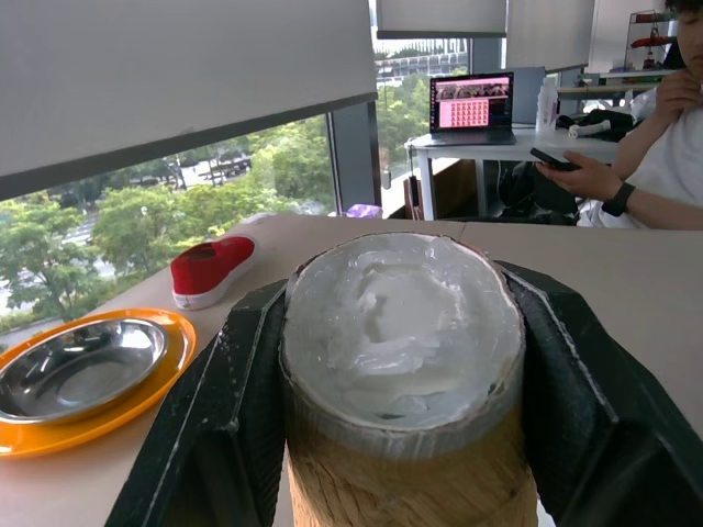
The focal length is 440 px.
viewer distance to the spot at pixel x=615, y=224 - 87.1 centimeters.
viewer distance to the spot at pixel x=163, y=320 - 46.5 centimeters.
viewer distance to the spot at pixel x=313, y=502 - 7.6 centimeters.
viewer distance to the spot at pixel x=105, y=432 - 34.2 centimeters.
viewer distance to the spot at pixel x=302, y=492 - 7.8 centimeters.
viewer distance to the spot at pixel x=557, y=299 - 7.0 centimeters.
